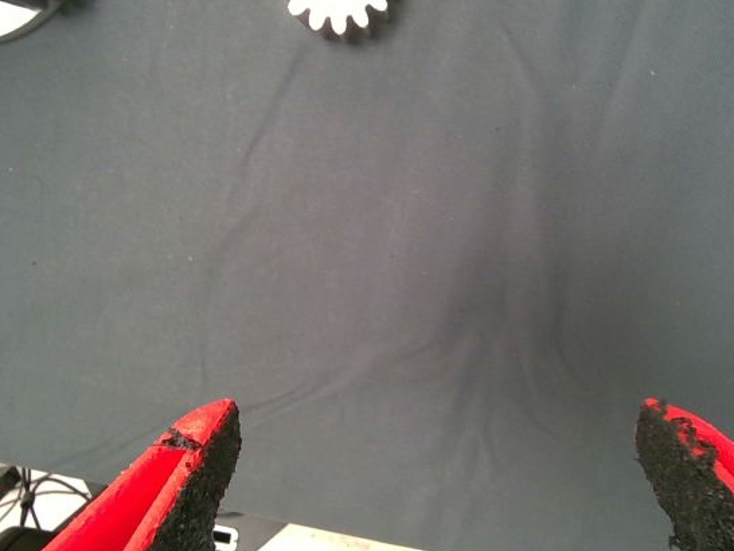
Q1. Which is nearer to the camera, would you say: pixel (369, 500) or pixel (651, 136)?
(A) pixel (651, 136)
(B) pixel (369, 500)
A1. A

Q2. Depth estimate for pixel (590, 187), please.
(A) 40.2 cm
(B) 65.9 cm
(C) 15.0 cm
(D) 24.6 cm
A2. D

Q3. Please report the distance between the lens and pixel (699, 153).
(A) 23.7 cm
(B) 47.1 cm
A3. A

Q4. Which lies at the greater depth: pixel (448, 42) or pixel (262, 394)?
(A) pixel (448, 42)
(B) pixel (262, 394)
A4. B

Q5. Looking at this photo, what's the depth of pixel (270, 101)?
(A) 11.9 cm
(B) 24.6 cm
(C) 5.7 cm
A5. B

